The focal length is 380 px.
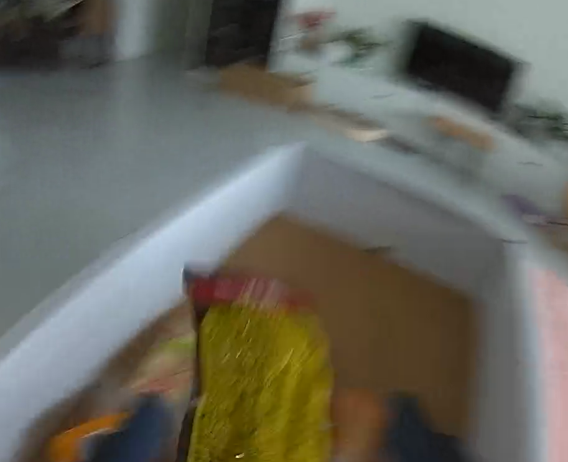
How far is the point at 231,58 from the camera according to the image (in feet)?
10.170

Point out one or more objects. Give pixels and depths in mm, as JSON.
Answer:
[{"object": "white box", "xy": [120, 306], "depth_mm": 255}]

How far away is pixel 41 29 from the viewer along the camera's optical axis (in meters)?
2.942

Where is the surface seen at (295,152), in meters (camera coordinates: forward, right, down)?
(0.465, 0.014, -0.096)

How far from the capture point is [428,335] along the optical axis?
1.182ft

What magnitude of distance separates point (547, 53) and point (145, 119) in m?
2.855

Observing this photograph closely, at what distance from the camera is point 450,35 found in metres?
2.410

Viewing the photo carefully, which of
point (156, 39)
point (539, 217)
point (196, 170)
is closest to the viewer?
point (196, 170)

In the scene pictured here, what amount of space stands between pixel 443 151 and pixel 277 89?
125.9 centimetres

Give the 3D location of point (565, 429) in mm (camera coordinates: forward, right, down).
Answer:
(297, 316, 199)

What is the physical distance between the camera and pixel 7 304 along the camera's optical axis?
0.987m

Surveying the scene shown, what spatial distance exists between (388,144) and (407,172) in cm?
42.2

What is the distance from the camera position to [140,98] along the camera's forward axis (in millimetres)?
2585

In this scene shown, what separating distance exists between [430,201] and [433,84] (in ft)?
8.728

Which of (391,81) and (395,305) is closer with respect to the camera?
(395,305)

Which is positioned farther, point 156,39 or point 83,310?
point 156,39

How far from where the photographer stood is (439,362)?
332 millimetres

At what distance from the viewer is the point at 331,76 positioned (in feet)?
9.063
